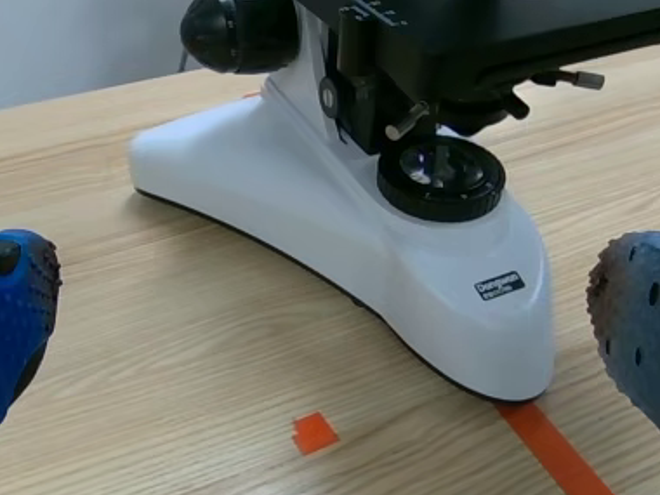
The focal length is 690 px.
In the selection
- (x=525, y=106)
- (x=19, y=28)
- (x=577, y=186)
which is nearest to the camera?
(x=525, y=106)

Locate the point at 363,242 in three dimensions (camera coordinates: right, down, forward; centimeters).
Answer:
(1.7, -0.3, 35.6)

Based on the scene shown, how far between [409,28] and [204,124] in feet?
0.73

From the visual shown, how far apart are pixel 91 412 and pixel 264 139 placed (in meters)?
0.19

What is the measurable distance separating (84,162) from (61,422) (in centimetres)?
23.3

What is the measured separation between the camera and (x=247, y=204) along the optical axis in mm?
402

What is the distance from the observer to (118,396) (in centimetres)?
33.8

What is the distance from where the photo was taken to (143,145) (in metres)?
0.43

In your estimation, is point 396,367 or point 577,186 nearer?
point 396,367

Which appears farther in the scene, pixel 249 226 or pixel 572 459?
pixel 249 226

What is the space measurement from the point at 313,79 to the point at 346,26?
13.2 cm

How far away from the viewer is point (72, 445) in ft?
1.03

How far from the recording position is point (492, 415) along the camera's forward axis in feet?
1.13

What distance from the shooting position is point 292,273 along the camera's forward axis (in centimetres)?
41.4

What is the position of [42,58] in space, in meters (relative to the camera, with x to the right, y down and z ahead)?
(-0.615, -0.406, 1.421)

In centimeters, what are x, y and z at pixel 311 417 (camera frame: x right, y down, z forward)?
(-0.9, 8.4, 33.6)

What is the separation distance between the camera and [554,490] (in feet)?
1.03

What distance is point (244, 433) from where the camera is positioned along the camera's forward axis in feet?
1.07

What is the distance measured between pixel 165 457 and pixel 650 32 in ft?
0.89

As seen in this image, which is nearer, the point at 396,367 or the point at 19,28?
the point at 396,367

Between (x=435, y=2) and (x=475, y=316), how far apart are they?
0.466 ft

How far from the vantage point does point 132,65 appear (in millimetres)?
1577

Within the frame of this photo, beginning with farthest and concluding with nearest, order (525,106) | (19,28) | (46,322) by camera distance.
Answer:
(19,28), (525,106), (46,322)
